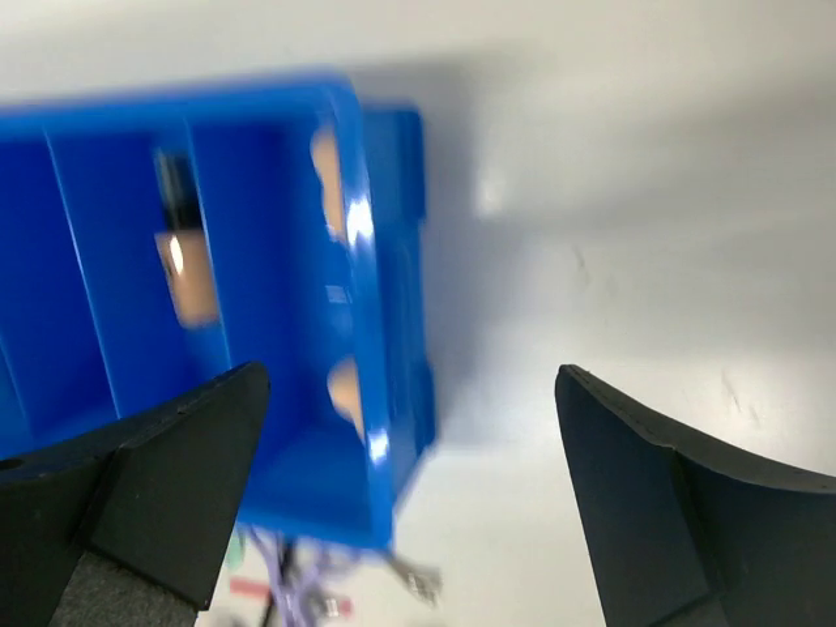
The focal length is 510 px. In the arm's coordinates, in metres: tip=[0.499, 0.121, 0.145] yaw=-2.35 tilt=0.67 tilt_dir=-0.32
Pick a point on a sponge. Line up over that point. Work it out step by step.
Sponge: pixel (342, 385)
Spot straight below the gripper: (498, 284)
Error right in the image ≈ -0.070 m
Error up in the image ≈ -0.050 m
Image right, in the arm's axes = (cos(yaw), sin(yaw)) = (cos(-2.35), sin(-2.35)) = (-0.703, -0.711)
Image up, in the arm's axes = (-sin(yaw), cos(yaw)) = (0.711, -0.703)
Move = error right * image right + error up * image up = -0.070 * (-0.703, -0.711) + (-0.050) * (0.711, -0.703) = (0.014, 0.085) m
New position = tip + move = (0.499, 0.121) + (0.014, 0.085) = (0.513, 0.206) m
Length of the move = sqrt(0.014^2 + 0.085^2) = 0.086 m
Already lined up (within 0.02 m)? 0.086 >= 0.02, so no
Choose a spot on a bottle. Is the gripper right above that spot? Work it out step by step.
Bottle: pixel (183, 255)
Spot straight below the gripper: (498, 284)
Error right in the image ≈ -0.158 m
Error up in the image ≈ 0.013 m
Image right, in the arm's axes = (cos(yaw), sin(yaw)) = (cos(-2.35), sin(-2.35)) = (-0.703, -0.711)
Image up, in the arm's axes = (-sin(yaw), cos(yaw)) = (0.711, -0.703)
Move = error right * image right + error up * image up = -0.158 * (-0.703, -0.711) + 0.013 * (0.711, -0.703) = (0.120, 0.103) m
New position = tip + move = (0.499, 0.121) + (0.120, 0.103) = (0.619, 0.224) m
Length of the move = sqrt(0.120^2 + 0.103^2) = 0.158 m
Lined up (within 0.02 m)? 0.158 >= 0.02, so no
